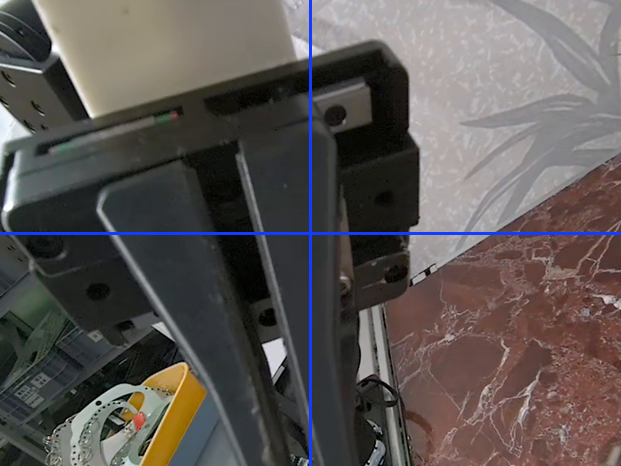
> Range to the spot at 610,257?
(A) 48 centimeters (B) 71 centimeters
A
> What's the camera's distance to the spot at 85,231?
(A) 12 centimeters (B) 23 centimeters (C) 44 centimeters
A
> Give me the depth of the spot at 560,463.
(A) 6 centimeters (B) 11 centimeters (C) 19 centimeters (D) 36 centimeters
D
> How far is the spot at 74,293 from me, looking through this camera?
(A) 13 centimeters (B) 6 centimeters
A
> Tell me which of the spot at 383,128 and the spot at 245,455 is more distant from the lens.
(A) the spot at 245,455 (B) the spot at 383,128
B
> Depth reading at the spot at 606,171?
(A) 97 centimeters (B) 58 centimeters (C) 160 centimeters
B
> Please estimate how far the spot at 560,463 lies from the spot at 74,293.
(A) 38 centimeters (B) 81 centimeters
A
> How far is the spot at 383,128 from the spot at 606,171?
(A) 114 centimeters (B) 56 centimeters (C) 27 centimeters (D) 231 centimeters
B
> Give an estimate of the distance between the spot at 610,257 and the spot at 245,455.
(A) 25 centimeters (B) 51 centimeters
B
